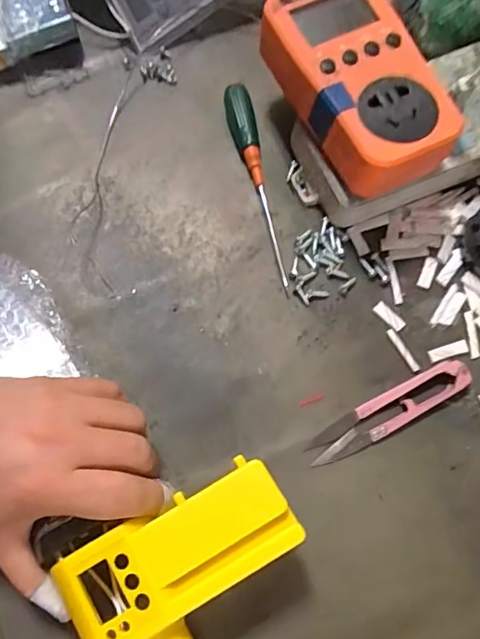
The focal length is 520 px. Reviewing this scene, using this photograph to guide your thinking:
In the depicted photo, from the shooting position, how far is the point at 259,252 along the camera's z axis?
334mm

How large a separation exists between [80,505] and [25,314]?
11.9 cm

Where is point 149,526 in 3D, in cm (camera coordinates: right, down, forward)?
(-4.2, 9.7, 22.9)

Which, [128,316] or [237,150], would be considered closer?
[128,316]

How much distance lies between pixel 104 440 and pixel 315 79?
0.730 feet

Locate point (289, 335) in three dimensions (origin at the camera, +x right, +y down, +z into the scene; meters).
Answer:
(0.029, 0.012, 0.318)

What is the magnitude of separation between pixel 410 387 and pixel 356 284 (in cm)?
7.1

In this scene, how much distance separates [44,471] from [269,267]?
7.26 inches

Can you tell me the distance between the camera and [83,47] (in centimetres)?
37.9

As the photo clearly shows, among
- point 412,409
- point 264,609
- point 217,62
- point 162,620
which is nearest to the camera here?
point 162,620

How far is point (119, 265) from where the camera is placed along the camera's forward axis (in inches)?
12.74

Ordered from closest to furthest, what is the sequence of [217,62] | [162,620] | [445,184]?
[162,620] → [445,184] → [217,62]

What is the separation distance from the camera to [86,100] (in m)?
0.368

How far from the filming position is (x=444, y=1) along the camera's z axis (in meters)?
0.390

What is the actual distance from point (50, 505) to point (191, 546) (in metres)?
0.067

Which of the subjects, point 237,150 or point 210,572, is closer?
point 210,572

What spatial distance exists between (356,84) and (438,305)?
136mm

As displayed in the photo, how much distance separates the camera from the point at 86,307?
1.031 feet

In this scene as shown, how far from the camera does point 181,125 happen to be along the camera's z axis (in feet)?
1.200

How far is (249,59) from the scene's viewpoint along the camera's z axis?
1.287ft

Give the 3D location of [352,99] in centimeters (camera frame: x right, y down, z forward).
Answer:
(5.8, -11.5, 29.9)

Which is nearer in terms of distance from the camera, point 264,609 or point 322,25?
point 264,609

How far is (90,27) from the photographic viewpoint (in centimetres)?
37.6
